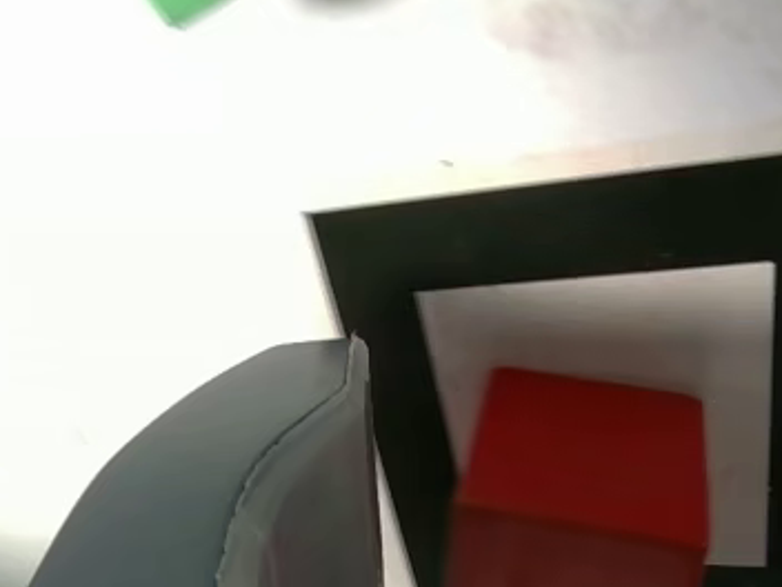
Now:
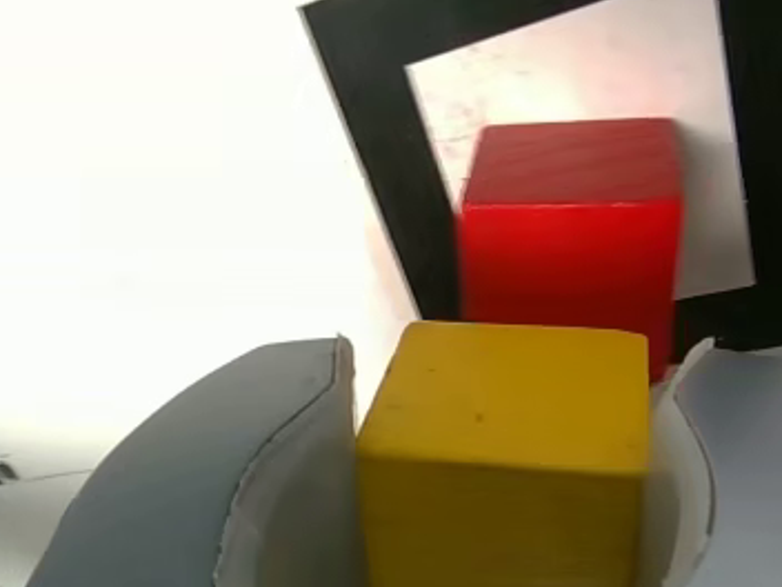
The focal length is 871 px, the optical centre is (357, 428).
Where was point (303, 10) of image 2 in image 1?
[309, 216]
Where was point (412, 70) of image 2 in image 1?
[422, 297]
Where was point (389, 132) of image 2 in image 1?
[390, 351]
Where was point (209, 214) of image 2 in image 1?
[180, 389]
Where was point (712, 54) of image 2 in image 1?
[759, 345]
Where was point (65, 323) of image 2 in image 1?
[10, 458]
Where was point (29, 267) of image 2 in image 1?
out of view
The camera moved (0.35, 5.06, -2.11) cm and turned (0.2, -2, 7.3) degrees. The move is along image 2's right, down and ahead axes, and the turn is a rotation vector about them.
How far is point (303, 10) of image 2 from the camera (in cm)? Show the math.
Match in image 1: (309, 216)
Lens distortion: small
With the camera's turn undone = (309, 216) rotated by (-0.2, 2, -7.3) degrees = (313, 225)
Disparity in y = 225 - 10 = 215 px
Pixels from centre = 225 - 428 = -203 px
Depth = (focal length * move down - pixels from centre * move ahead) / disparity = (871 * 5.06 - (-203) * (-2.11)) / 215 = (4407.26 - 428.33) / 215 = 3978.93 / 215 = 18.5 cm
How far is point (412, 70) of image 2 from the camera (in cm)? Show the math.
Match in image 1: (422, 297)
Lens distortion: small
With the camera's turn undone = (422, 297) rotated by (-0.2, 2, -7.3) degrees = (435, 291)
Disparity in y = 291 - 70 = 221 px
Pixels from centre = 291 - 428 = -137 px
Depth = (focal length * move down - pixels from centre * move ahead) / disparity = (871 * 5.06 - (-137) * (-2.11)) / 221 = (4407.26 - 289.07) / 221 = 4118.19 / 221 = 18.6 cm
